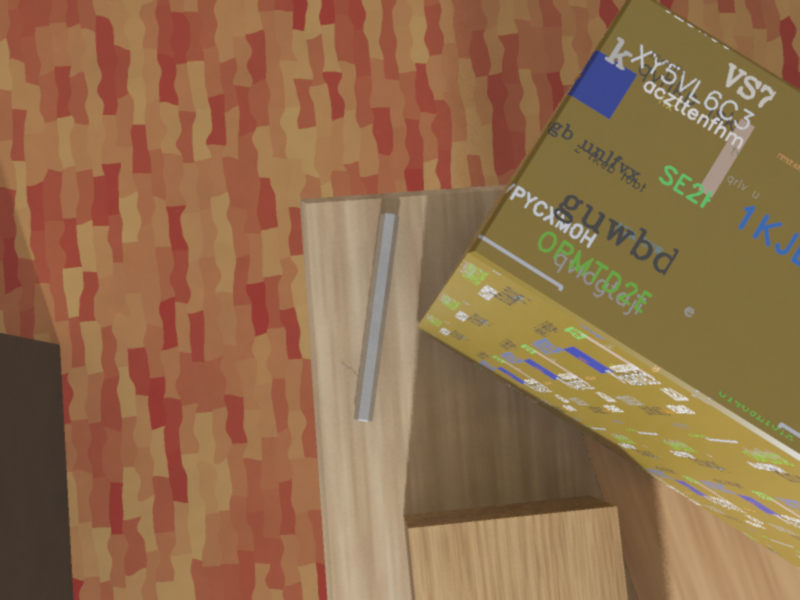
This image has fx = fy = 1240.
Q1. Who's farther from the camera here, the spot at pixel column 450, row 312 or the spot at pixel column 425, row 163? Tell me briefly.
A1. The spot at pixel column 425, row 163 is farther.

Q2. Which is farther away in this picture, the spot at pixel column 283, row 145 or the spot at pixel column 381, row 276? Tell me briefly.
A2. The spot at pixel column 283, row 145 is more distant.

Q3. The spot at pixel column 592, row 231 or the spot at pixel column 548, row 426: which one is farther away from the camera? Tell me briefly.
A3. The more distant is the spot at pixel column 548, row 426.

Q4. Estimate the true distance between the spot at pixel column 450, row 312 and the spot at pixel column 592, row 231. (Unit: cm) Tell me briefly.
A4. Estimated: 10.2 centimetres.

Q5. Range to the spot at pixel column 297, row 299? (Unit: cm) Tell me briefly.
A5. Its depth is about 121.2 centimetres.

